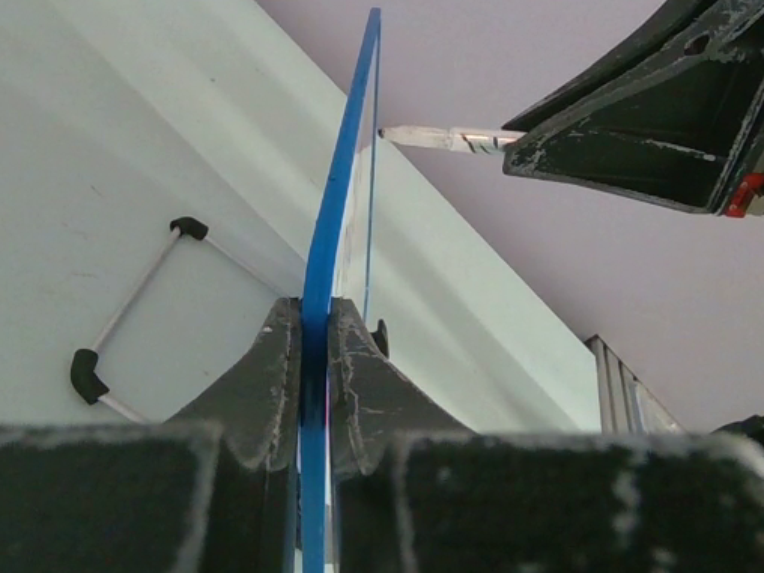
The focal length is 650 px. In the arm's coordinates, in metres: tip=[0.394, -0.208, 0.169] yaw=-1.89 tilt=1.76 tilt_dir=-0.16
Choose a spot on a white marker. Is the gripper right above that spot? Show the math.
White marker: at (456, 139)
Spot straight below the gripper: below the image
Gap right in the image: about 0.057 m
Gap up in the image: about 0.130 m
Image right, in the arm's axes = (cos(yaw), sin(yaw)) = (cos(-1.89), sin(-1.89)) = (-0.314, -0.949)
Image up, in the arm's axes = (-sin(yaw), cos(yaw)) = (0.949, -0.314)
Move = gap right * image right + gap up * image up = 0.057 * (-0.314, -0.949) + 0.130 * (0.949, -0.314) = (0.105, -0.095) m
Target = tip + move = (0.394, -0.208) + (0.105, -0.095) = (0.499, -0.303) m
Distance to move = sqrt(0.105^2 + (-0.095)^2) = 0.142 m
Lined up (within 0.02 m)? 0.142 >= 0.02, so no
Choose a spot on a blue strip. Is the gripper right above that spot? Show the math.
Blue strip: at (324, 251)
Spot straight below the gripper: below the image
Gap right in the image: about -0.009 m
Gap up in the image: about 0.004 m
Image right, in the arm's axes = (cos(yaw), sin(yaw)) = (cos(-1.89), sin(-1.89)) = (-0.314, -0.949)
Image up, in the arm's axes = (-sin(yaw), cos(yaw)) = (0.949, -0.314)
Move = gap right * image right + gap up * image up = -0.009 * (-0.314, -0.949) + 0.004 * (0.949, -0.314) = (0.007, 0.007) m
Target = tip + move = (0.394, -0.208) + (0.007, 0.007) = (0.401, -0.201) m
Distance to move = sqrt(0.007^2 + 0.007^2) = 0.010 m
Lined up (within 0.02 m)? 0.010 < 0.02, so yes
